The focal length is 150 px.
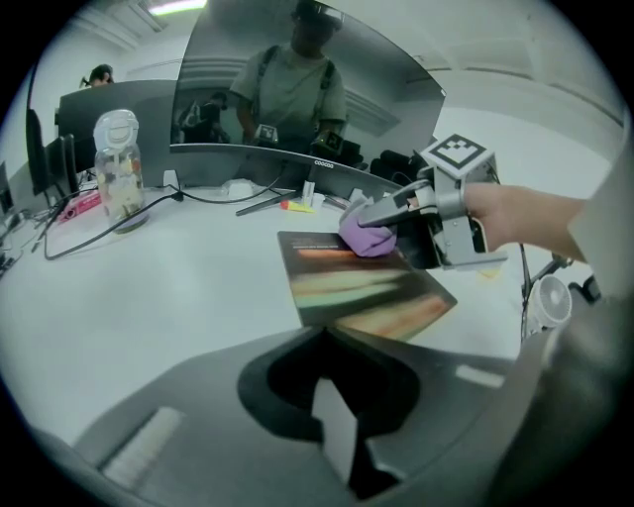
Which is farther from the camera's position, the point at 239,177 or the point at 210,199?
the point at 239,177

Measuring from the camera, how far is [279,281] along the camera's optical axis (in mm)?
150

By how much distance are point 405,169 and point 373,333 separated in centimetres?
45.0

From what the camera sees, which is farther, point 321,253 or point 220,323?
point 321,253

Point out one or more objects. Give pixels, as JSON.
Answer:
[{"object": "strip light", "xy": [178, 5]}, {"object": "wide curved monitor", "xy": [297, 89]}]

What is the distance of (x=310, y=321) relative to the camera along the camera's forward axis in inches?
4.74

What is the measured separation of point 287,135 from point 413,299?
0.346m

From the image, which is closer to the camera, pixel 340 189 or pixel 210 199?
pixel 210 199

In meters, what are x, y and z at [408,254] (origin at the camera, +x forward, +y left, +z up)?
(0.201, -0.131, -0.002)

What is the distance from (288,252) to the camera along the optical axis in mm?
193

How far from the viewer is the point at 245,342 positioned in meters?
0.095

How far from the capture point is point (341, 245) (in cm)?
23.9

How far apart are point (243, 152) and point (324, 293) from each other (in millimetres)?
286

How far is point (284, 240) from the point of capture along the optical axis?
21.4 cm

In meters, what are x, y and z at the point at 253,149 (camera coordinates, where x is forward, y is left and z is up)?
(0.233, 0.124, 0.196)

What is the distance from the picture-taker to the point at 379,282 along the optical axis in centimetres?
18.3

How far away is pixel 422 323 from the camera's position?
0.461 feet

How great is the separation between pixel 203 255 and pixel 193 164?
31.6cm
